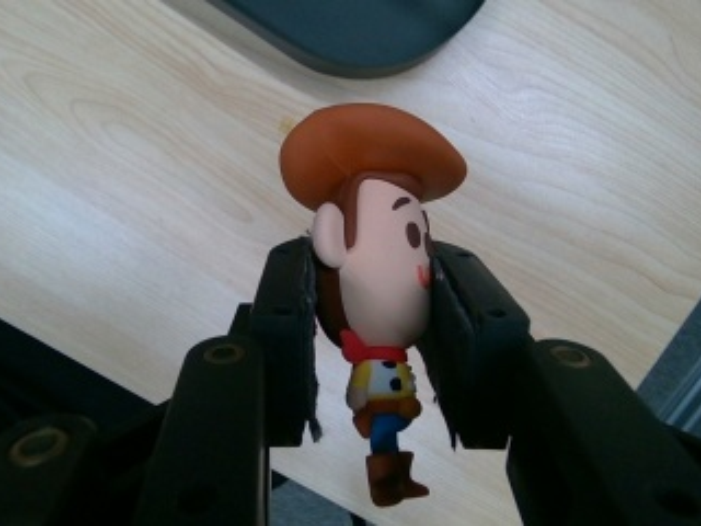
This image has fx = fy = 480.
Given the surface at (123,347) and the surface at (542,360), return the one farther from the camera.
Answer: surface at (123,347)
Tell me the distance from the camera to the surface at (3,242). In mm, please.
Answer: 280
Could you estimate how far the surface at (426,82) is from the camera? In mm, please.
Answer: 287
From the camera's point of view, is the surface at (603,60) more than 500mm away? Answer yes or no.
Answer: no
Estimate, in the real 3D scene, the distance from the surface at (603,60) to the surface at (426,82). In mm, please.
Answer: 110
